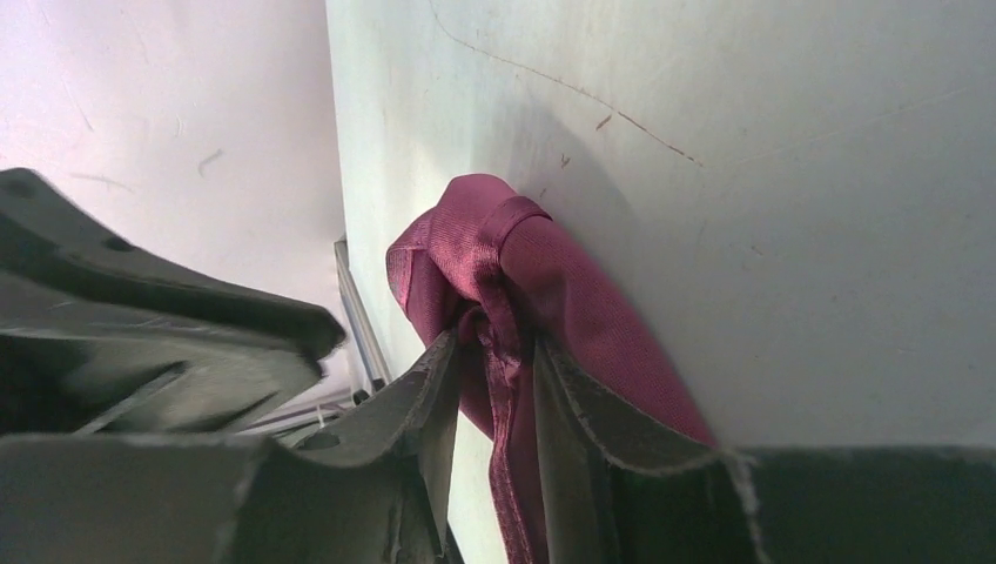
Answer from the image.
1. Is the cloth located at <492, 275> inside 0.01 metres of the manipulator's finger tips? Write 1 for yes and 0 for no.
0
